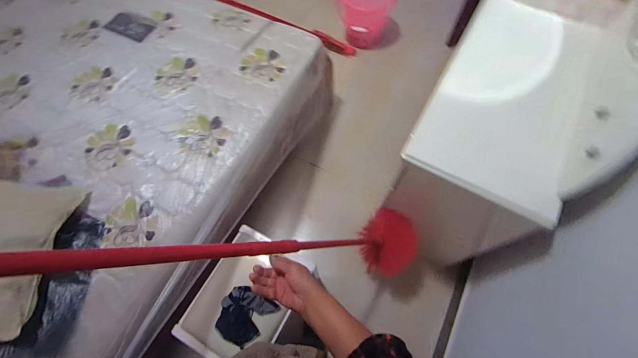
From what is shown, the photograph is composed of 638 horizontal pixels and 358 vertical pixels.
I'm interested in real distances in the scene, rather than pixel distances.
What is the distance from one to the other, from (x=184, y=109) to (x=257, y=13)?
25.07 inches

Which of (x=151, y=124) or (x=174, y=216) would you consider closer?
(x=174, y=216)

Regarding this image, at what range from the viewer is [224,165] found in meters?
1.081

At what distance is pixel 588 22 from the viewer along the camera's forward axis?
3.060 ft

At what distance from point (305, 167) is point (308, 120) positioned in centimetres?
25.8

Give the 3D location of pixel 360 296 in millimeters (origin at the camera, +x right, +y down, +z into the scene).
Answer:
(185, 521, 1294)

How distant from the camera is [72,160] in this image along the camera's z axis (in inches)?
44.24

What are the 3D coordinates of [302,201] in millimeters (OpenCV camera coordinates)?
(-89, 122, 1572)

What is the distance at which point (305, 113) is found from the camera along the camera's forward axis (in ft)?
4.671

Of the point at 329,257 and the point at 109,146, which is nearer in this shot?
the point at 109,146

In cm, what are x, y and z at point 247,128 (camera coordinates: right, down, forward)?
(-27.5, -19.6, 112.6)

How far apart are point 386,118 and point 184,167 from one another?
155.1 centimetres

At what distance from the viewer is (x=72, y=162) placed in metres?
1.118

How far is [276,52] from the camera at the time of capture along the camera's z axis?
1.300m

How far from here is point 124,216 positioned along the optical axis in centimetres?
101.7

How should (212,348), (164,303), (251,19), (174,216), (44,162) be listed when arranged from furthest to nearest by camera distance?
(251,19) > (44,162) > (174,216) > (212,348) > (164,303)

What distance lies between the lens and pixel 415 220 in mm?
1542

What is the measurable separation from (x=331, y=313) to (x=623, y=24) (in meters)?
1.180

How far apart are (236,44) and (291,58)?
284mm

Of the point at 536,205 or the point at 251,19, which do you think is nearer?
the point at 536,205

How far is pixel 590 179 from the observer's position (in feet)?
2.217

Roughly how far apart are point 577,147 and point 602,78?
27.8cm

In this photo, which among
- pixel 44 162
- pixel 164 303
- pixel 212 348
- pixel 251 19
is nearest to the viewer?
pixel 164 303
